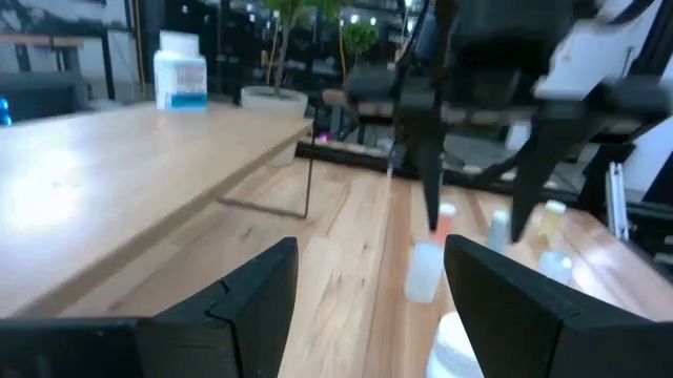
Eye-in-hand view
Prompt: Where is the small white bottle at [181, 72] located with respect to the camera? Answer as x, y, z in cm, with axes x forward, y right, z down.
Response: (37.2, -17.4, -13.3)

